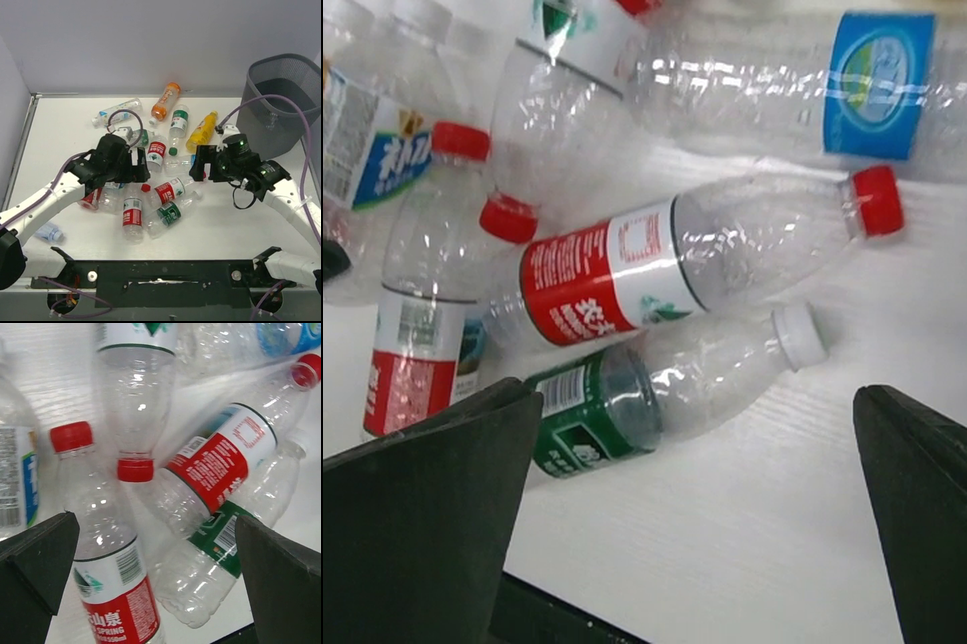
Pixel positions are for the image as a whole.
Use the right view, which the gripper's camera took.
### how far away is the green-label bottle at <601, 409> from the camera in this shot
About 299 millimeters.

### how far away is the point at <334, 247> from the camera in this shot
About 231 millimeters.

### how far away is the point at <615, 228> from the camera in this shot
About 294 millimeters.

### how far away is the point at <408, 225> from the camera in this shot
About 357 millimeters.

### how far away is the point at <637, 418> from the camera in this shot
About 297 millimeters.

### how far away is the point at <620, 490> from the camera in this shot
About 370 millimeters.

